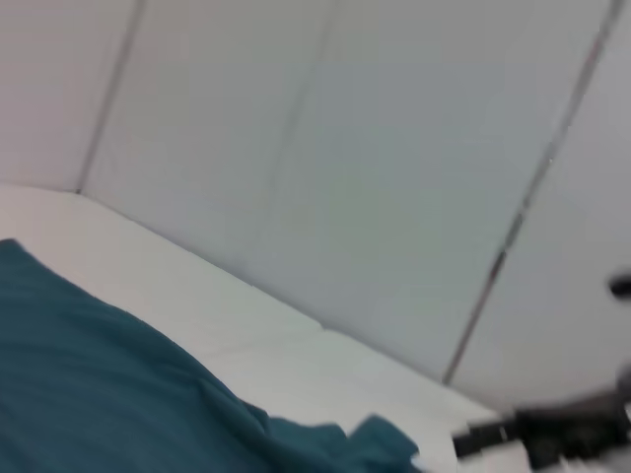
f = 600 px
How far into the scene is the spot at pixel (291, 151), counting from the camera?
Answer: around 0.938 m
Depth estimate for the spot at pixel (324, 133), please.
Answer: around 0.911 m
quick q: the spot at pixel (120, 16) farther from cam than the spot at pixel (544, 216)? (yes/no)
Answer: yes
Looking at this photo, what's the depth of the spot at pixel (440, 302)?
Answer: around 0.829 m
